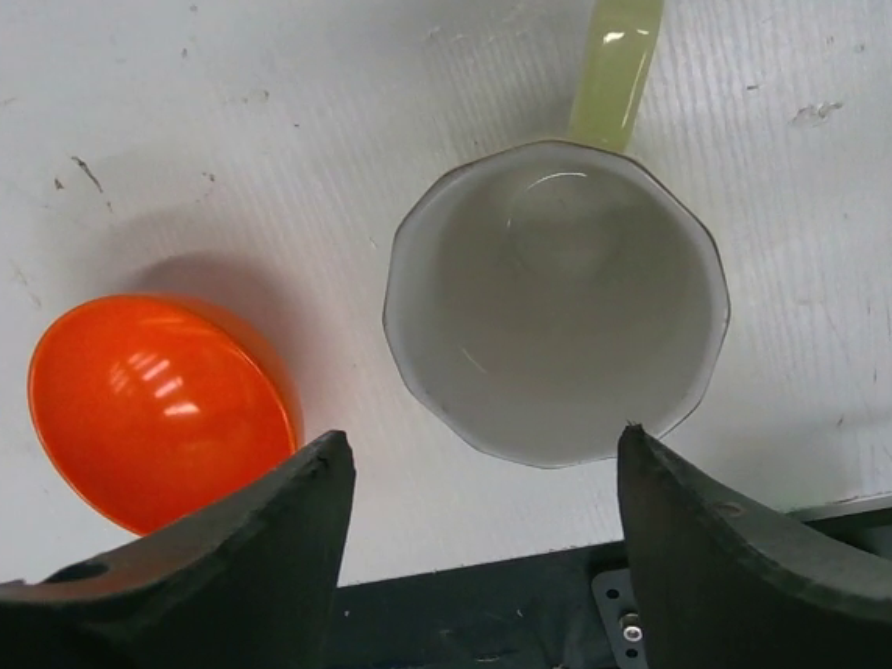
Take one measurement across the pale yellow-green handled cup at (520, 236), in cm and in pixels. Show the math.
Actual size ≈ 6.8 cm
Endpoints: (392, 264), (681, 203)
Size in the image = sqrt((681 - 392)^2 + (264 - 203)^2) = 295 px
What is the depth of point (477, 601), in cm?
35.3
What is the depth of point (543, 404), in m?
0.19
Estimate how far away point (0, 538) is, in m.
0.39
